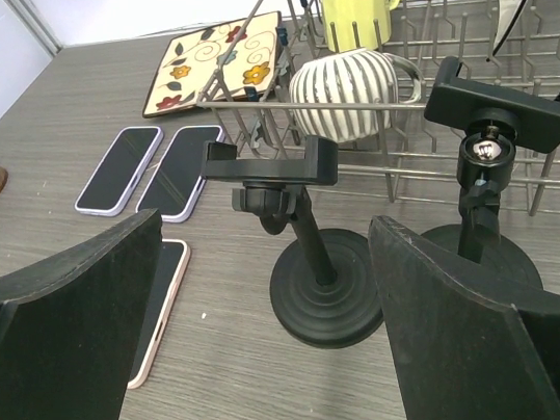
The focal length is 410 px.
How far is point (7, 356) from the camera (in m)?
0.064
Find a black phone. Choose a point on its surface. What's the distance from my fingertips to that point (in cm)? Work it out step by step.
Where the fingertips would meet: at (262, 224), depth ≈ 14.9 cm
Black phone: at (176, 253), depth ≈ 43.8 cm
Forward = object depth - fingertip depth = 43.8 - 14.9 = 28.9 cm
Right of the fingertips ≈ -9.9 cm
Down from the fingertips ≈ 6.6 cm
Distance = √(forward² + right² + down²) = √(28.9² + (-9.9)² + 6.6²) = 31.3 cm
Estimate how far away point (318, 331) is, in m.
0.338
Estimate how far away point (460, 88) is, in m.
0.217
